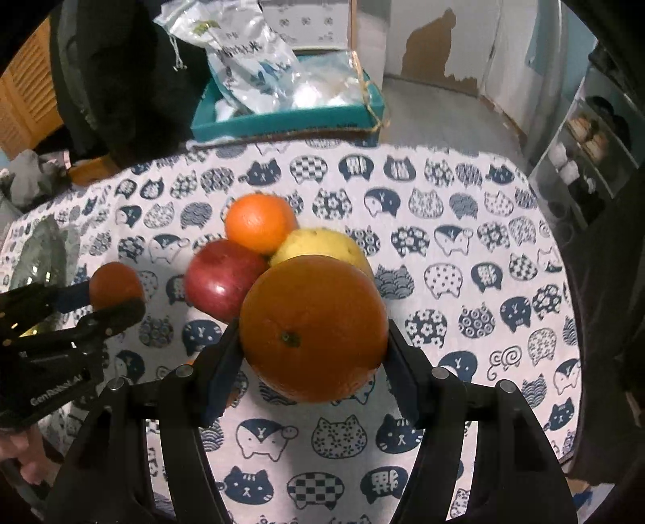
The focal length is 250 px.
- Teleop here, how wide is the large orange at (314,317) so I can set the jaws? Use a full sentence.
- The estimated width of the large orange at (314,317) is 0.059 metres.
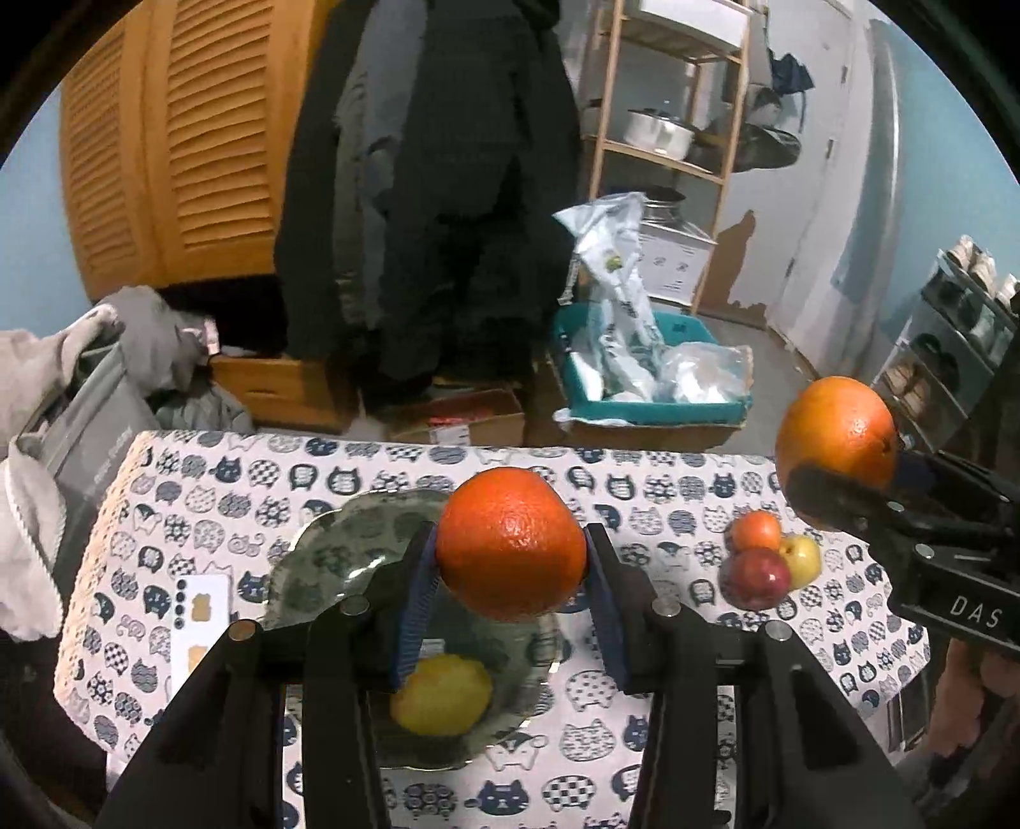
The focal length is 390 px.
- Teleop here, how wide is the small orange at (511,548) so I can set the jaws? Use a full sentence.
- The estimated width of the small orange at (511,548) is 0.039 metres.
